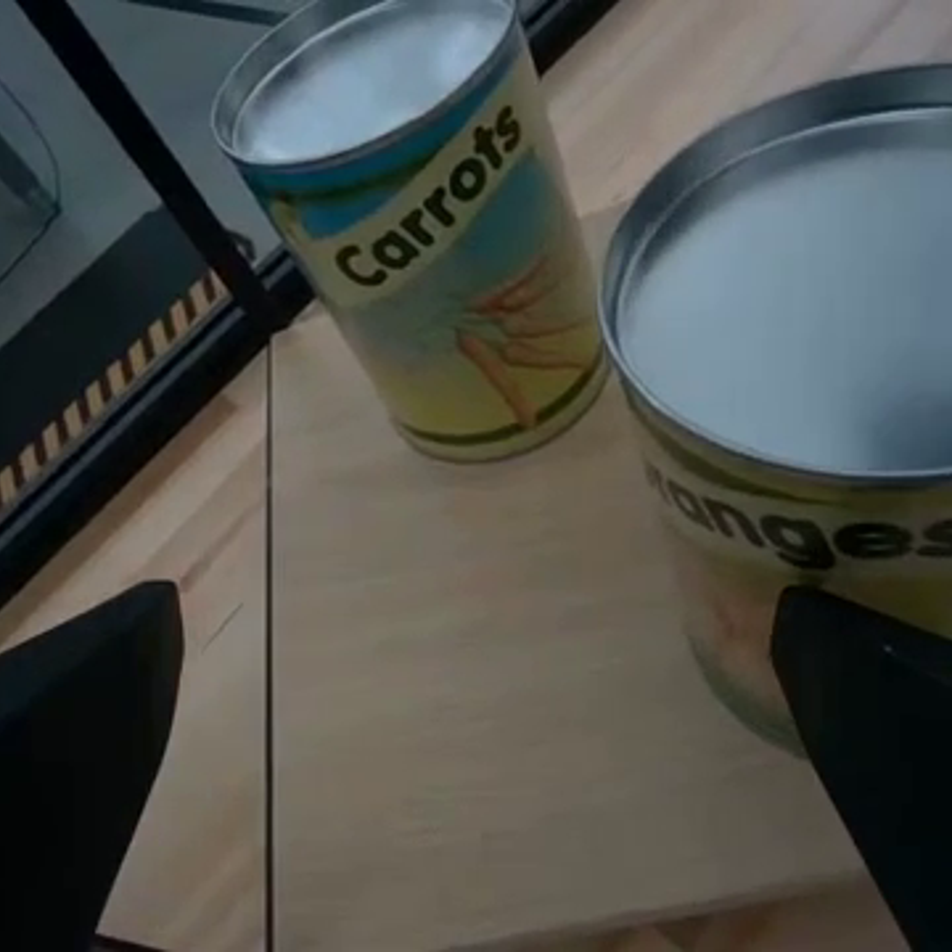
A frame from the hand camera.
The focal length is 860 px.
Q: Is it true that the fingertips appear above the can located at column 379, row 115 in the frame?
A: no
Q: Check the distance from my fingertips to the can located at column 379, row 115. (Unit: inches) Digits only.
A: 4.5
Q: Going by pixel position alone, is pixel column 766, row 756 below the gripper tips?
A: yes
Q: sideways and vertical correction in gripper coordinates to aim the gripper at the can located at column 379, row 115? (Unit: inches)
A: left by 0.7 / up by 2.6
